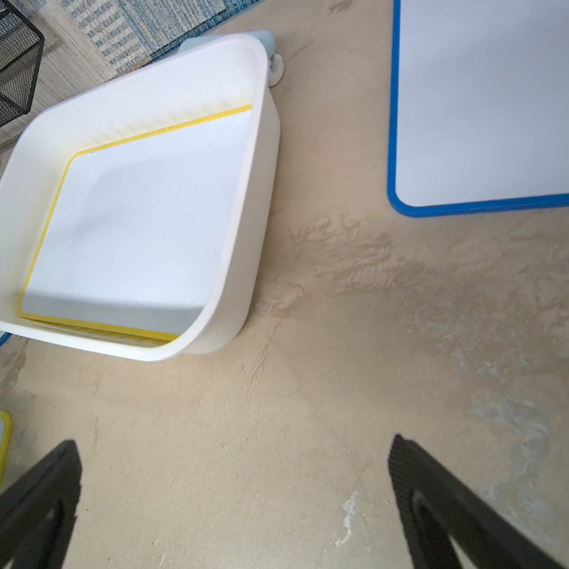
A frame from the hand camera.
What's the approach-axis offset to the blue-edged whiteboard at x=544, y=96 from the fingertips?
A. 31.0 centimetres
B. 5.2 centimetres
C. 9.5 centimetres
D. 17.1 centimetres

D. 17.1 centimetres

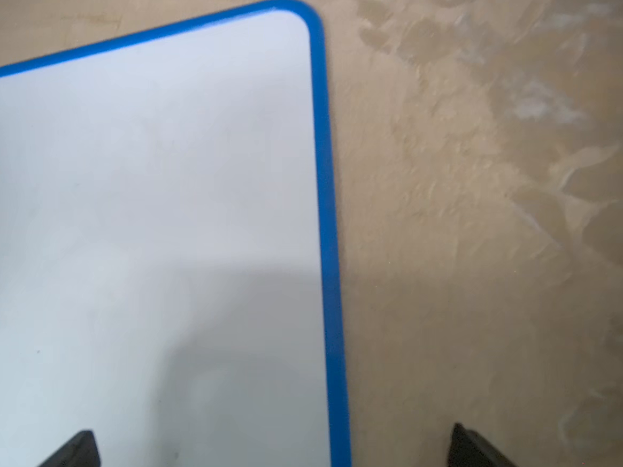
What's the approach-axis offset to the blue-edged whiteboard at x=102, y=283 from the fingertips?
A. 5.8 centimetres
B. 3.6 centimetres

A. 5.8 centimetres

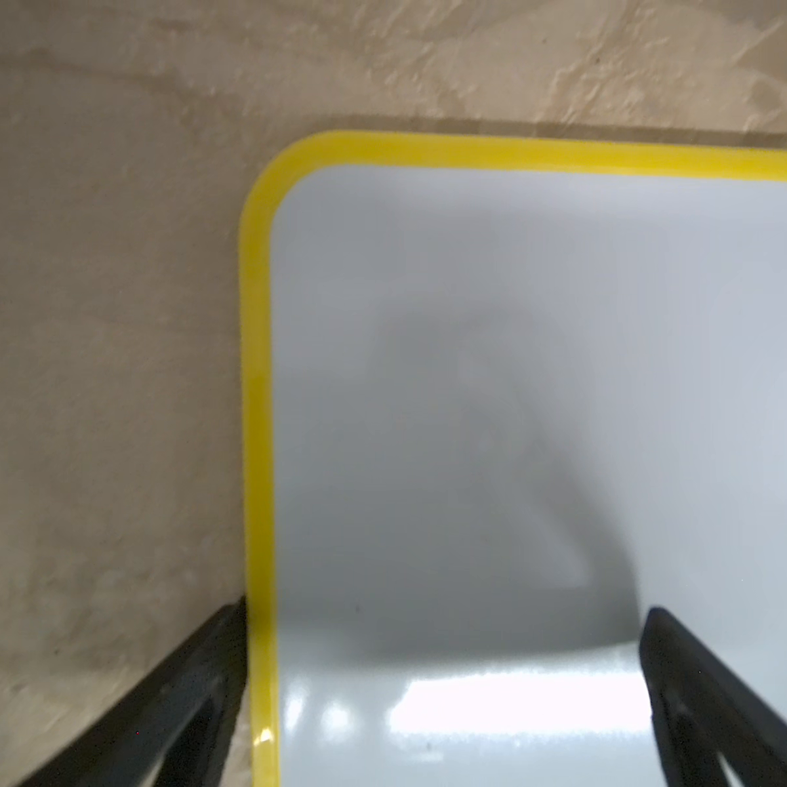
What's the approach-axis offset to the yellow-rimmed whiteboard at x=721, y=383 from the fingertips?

1.4 centimetres

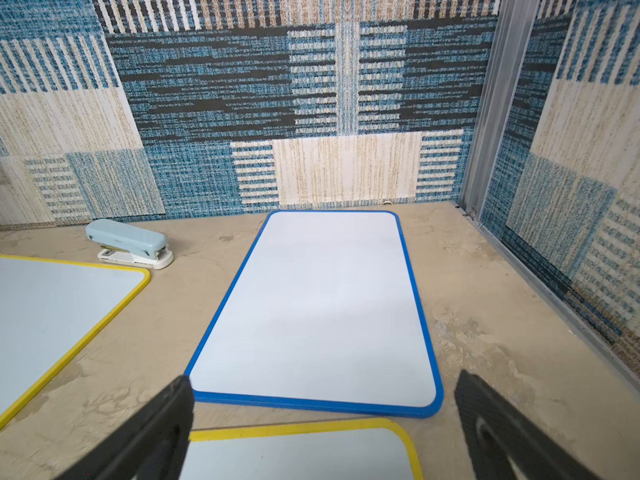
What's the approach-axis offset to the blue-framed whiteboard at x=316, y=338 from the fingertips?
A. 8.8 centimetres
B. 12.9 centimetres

B. 12.9 centimetres

